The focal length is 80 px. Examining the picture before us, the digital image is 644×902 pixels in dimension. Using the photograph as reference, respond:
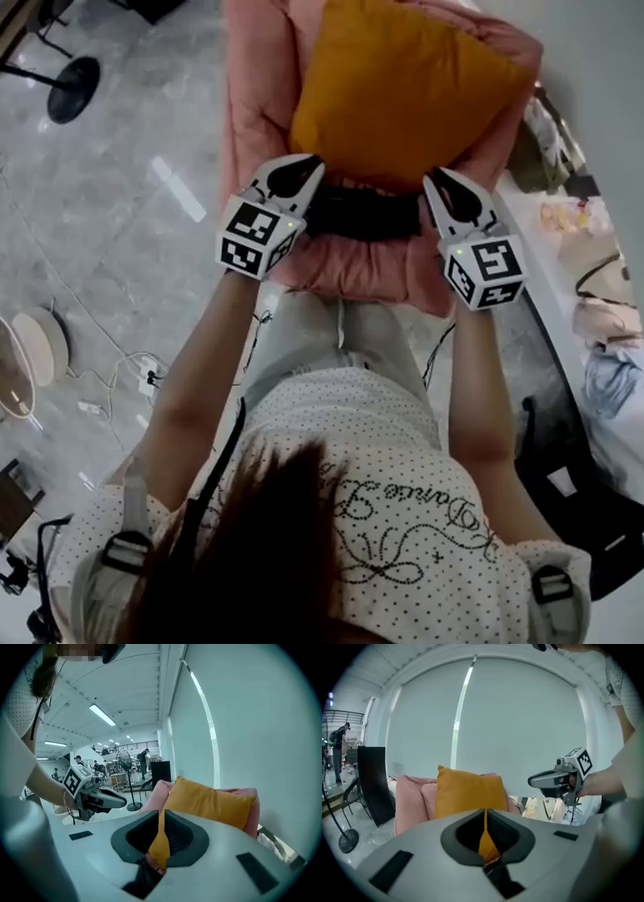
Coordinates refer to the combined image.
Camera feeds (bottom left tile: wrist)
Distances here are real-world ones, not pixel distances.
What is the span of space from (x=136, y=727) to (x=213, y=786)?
3685mm

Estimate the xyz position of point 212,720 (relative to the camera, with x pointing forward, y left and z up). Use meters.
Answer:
(0.557, -0.483, 0.492)

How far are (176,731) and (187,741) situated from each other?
2.376 ft

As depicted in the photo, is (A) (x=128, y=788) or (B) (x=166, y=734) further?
(A) (x=128, y=788)

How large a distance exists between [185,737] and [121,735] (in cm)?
320.1

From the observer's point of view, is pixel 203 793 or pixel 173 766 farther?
pixel 173 766

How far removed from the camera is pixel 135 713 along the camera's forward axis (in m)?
2.256

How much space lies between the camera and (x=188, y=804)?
29.0cm

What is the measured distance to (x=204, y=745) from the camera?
30.28 inches

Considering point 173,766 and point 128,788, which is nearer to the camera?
point 173,766

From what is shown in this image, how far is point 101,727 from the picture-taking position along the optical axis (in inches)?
99.96

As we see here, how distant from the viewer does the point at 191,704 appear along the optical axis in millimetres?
804

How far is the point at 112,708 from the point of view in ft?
5.579

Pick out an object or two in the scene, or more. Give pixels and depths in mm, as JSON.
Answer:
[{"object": "orange cushion", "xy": [210, 800], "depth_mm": 251}, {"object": "pink chair", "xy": [152, 793], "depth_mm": 566}]

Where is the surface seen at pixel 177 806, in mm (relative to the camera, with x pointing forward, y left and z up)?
(318, -75, -150)

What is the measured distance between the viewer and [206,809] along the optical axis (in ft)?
0.776

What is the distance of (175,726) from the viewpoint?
1.766 m

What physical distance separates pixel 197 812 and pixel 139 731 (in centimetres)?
371.9
